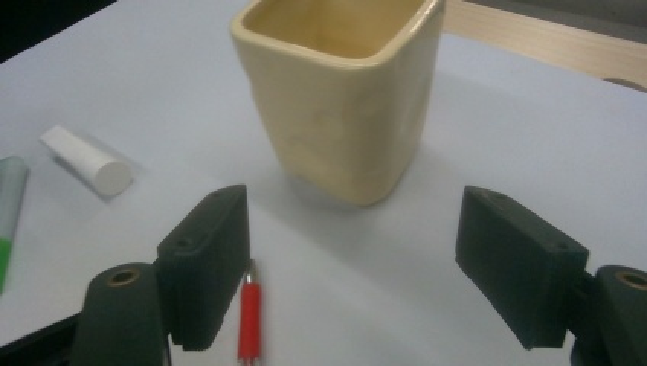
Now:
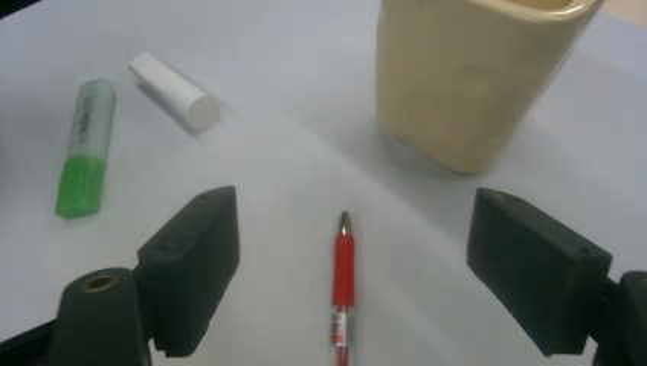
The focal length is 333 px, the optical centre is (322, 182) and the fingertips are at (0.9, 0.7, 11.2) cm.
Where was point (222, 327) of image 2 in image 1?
out of view
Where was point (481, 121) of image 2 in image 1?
[353, 157]
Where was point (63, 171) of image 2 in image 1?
out of view
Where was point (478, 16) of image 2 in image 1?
[311, 68]
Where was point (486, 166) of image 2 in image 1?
[382, 196]
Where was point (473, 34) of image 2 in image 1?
[314, 84]
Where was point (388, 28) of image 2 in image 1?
[254, 85]
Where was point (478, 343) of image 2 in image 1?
out of view
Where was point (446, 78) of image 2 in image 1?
[310, 123]
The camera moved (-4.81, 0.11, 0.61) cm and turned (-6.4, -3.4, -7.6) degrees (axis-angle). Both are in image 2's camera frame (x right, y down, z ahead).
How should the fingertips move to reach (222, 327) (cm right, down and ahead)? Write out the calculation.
Same point in image 1: out of view, so can't triangulate
Depth by eye ≈ 18.0 cm
Right of the camera = (x - centre x) · depth / focal length = (222 - 322) · 18.0 / 333 = -5.4 cm
Down from the camera = (y - centre y) · depth / focal length = (327 - 182) · 18.0 / 333 = 7.8 cm
Offset = (right, down, depth) - fingertips = (-5.4, 7.8, 18.0) - (0.9, 0.7, 11.2) = (-6.3, 7.1, 6.8) cm
Between the fingers? no
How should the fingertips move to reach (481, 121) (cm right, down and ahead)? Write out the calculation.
Same point in image 1: (353, 157)
Lens distortion: small
Corrected for the turn = (353, 157) rotated by (6.4, 3.4, 7.6) degrees = (379, 125)
Disparity in x = 379 - 481 = -102 px
Pixels from centre = 379 - 322 = 57 px
Depth = (focal length · move right - pixels from centre · move ahead) / disparity = (333 · (-4.81) - 57 · 0.61) / (-102) = (-1601.73 - 34.77) / (-102) = -1636.5 / (-102) = 16.0 cm
Right of the camera = (x - centre x) · depth / focal length = (481 - 322) · 16.0 / 333 = 7.6 cm
Down from the camera = (y - centre y) · depth / focal length = (121 - 182) · 16.0 / 333 = -2.9 cm
Offset = (right, down, depth) - fingertips = (7.6, -2.9, 16.0) - (0.9, 0.7, 11.2) = (6.7, -3.6, 4.8) cm
Between the fingers? no
